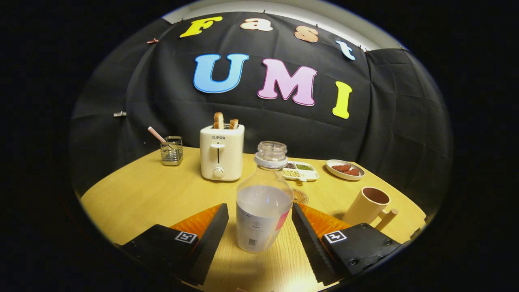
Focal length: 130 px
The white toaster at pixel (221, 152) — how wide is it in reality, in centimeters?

11.7

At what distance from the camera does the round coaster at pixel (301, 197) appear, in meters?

0.336

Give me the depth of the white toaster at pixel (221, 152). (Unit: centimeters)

33.2

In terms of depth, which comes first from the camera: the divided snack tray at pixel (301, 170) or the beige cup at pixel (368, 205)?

beige cup

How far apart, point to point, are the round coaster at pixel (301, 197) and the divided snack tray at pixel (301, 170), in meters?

0.177

